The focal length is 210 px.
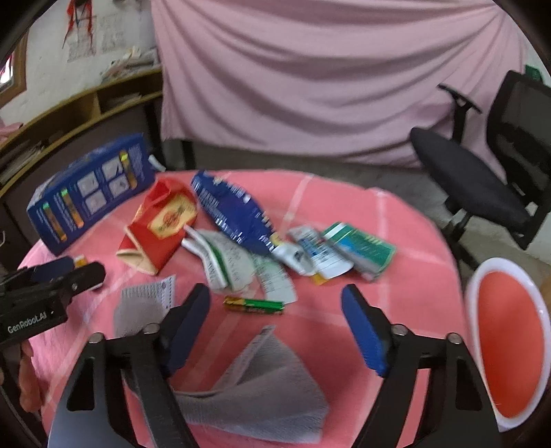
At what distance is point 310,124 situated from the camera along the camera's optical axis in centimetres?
83.6

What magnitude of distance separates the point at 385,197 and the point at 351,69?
72.5cm

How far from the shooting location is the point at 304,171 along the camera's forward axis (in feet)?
3.63

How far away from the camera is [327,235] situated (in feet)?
0.62

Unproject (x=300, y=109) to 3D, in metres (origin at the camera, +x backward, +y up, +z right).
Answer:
(-0.804, 0.520, 0.119)

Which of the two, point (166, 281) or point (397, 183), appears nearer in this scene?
point (166, 281)

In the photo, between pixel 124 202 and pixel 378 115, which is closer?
pixel 124 202

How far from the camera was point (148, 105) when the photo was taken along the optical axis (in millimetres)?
1016

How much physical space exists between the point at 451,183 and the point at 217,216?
0.49 meters

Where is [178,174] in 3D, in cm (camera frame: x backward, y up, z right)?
(-29.9, 8.7, -14.8)

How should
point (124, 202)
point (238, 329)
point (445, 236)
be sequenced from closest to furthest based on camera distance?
point (238, 329) < point (124, 202) < point (445, 236)

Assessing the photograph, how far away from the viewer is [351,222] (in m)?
0.22

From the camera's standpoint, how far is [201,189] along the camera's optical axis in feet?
0.66

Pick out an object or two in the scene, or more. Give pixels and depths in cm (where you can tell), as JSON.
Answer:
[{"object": "grey face mask", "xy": [261, 389]}, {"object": "green packet", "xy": [361, 248], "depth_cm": 18.3}, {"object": "red carton", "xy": [158, 227], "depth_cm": 17.5}, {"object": "pink curtain", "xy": [326, 86], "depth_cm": 71.1}, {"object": "blue foil wrapper", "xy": [234, 214], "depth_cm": 19.0}, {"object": "black office chair", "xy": [488, 172]}]

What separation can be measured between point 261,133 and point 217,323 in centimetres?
94.4

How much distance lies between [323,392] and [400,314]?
0.09 m

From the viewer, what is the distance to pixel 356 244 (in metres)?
0.18

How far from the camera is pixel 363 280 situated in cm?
16.5
